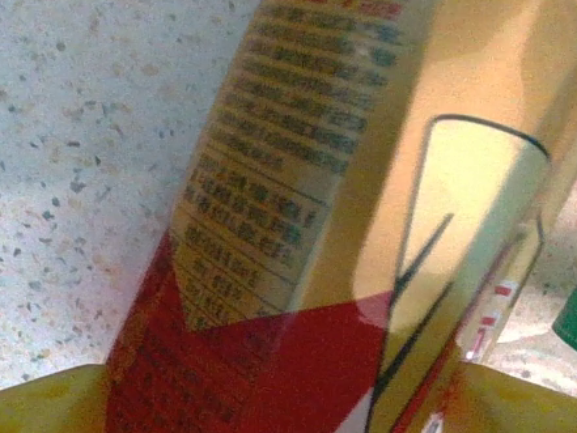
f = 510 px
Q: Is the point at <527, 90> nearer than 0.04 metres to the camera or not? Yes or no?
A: No.
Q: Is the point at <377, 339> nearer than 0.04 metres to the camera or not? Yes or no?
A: No.
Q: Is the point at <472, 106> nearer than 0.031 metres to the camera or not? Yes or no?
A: No.
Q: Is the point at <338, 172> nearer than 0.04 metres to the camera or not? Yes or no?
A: No.
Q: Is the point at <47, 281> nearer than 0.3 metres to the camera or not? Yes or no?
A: Yes.
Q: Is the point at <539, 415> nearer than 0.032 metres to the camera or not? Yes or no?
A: No.
